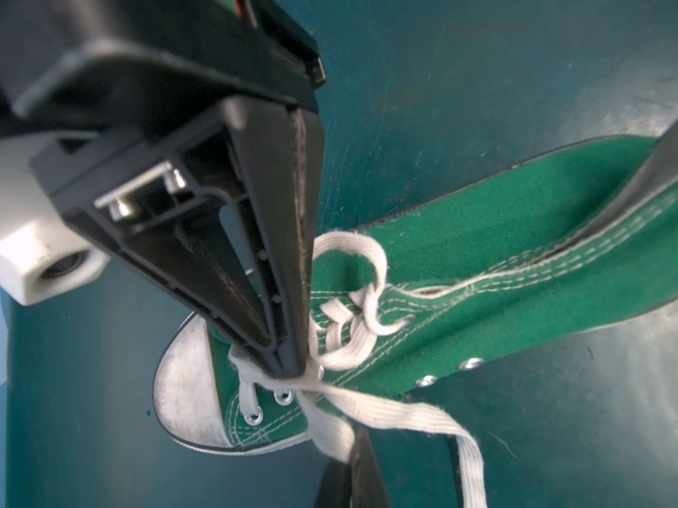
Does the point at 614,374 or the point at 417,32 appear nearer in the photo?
the point at 614,374

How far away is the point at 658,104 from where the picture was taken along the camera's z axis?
120 mm

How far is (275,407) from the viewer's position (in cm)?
12.5

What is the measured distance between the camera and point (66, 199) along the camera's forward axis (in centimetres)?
7.4

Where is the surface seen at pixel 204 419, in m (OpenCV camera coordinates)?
(-0.066, 0.076, 0.137)

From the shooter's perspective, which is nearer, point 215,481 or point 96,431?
point 215,481

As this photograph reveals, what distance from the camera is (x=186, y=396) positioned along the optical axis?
144 mm

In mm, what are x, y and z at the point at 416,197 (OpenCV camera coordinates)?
(42, -28, 153)

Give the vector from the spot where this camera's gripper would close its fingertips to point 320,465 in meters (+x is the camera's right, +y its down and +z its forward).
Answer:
(-0.012, 0.054, 0.062)

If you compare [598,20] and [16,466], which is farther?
[16,466]

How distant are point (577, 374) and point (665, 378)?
0.095 ft

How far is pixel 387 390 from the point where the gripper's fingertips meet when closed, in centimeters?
2.3

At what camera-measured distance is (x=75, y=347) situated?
0.821ft

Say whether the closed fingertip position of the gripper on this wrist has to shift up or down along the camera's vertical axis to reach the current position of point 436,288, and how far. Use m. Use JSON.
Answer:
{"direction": "up", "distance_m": 0.044}

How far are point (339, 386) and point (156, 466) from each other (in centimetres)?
18.2

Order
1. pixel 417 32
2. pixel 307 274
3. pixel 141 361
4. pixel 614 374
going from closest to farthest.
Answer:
pixel 307 274, pixel 614 374, pixel 417 32, pixel 141 361

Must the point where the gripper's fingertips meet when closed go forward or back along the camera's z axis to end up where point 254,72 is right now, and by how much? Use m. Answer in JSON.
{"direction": "back", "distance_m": 0.023}

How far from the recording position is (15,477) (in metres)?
0.262

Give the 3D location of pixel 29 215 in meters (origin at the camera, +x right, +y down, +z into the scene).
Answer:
(-0.097, -0.011, 0.094)

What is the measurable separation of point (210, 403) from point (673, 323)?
0.202 m

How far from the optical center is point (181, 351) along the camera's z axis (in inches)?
5.93

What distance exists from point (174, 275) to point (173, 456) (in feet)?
0.608

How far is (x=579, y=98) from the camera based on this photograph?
0.431 feet

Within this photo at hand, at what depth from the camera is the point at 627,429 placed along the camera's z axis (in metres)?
0.107

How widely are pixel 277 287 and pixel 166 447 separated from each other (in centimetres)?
19.3

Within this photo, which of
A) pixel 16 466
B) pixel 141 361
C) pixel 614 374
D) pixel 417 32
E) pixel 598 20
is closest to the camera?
pixel 614 374

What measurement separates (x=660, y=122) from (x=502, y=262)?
0.094 meters
